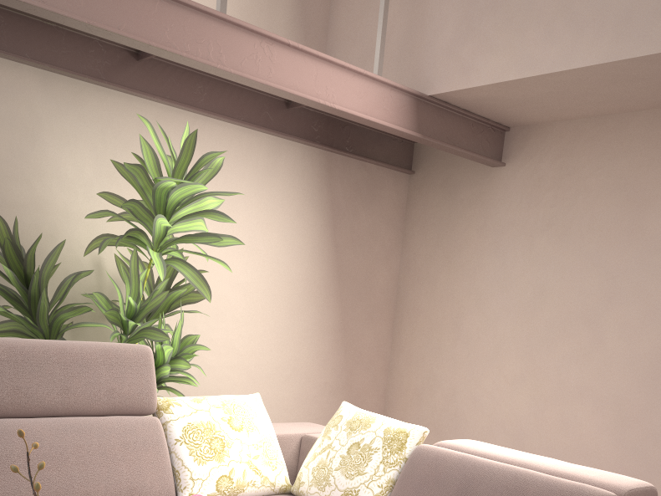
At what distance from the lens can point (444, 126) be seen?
4165 mm

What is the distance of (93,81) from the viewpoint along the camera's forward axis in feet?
11.9

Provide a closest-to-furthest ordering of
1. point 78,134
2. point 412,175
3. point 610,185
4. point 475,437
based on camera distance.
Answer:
1. point 78,134
2. point 610,185
3. point 475,437
4. point 412,175

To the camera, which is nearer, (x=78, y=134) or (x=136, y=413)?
(x=136, y=413)

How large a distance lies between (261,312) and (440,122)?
1.37m

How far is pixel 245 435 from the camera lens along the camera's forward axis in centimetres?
287

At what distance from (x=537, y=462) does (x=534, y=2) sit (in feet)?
6.95

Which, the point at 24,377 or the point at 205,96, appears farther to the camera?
the point at 205,96

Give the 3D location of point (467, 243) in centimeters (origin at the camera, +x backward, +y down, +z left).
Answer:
(-459, -2, -81)

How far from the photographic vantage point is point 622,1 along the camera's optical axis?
3.31 meters

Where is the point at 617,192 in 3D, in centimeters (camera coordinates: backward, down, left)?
(-392, -26, -143)

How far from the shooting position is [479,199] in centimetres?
457

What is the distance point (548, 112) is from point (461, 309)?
3.81 feet

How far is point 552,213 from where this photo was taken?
4.18m

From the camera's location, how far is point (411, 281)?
4.88 meters

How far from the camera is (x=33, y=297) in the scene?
9.99 feet

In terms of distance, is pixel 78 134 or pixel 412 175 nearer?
pixel 78 134

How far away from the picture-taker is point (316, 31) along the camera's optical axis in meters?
4.65

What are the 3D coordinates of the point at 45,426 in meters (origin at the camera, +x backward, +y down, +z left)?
(-2.46, 0.58, 0.94)

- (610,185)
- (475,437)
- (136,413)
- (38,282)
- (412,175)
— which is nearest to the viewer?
(136,413)

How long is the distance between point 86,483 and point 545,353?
102 inches

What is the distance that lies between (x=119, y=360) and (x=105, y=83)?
146 centimetres

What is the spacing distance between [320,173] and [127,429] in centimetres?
227
